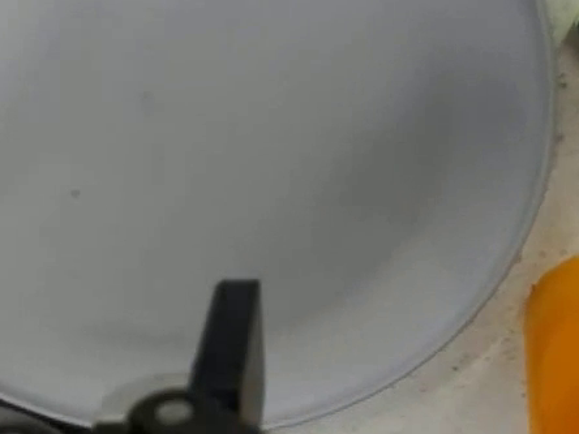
- depth to point column 390, row 28: 31 cm
- distance camera to the plate seen at column 123, row 34: 31 cm
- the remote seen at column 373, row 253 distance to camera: no remote visible
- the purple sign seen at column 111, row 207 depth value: no purple sign visible
- point column 498, row 116 distance from viewpoint: 32 cm
